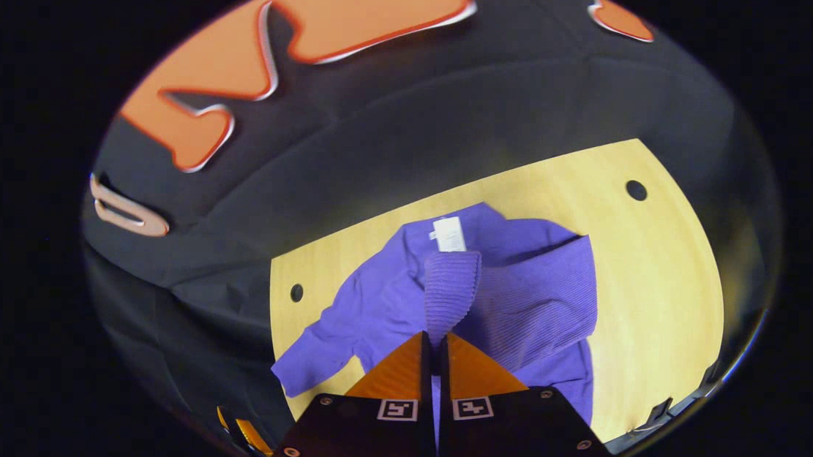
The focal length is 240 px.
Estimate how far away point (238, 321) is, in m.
0.610
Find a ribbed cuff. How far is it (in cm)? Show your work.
Pixel: (450, 292)
Opposite edges: (424, 298), (474, 298)
Apparent size = 474 − 424 = 50 px
Actual size ≈ 3.0 cm
Distance from the camera = focal length × actual size ÷ apparent size = 240 × 3.0 ÷ 50 = 14.4 cm
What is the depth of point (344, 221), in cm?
50.7
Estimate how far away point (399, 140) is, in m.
0.288
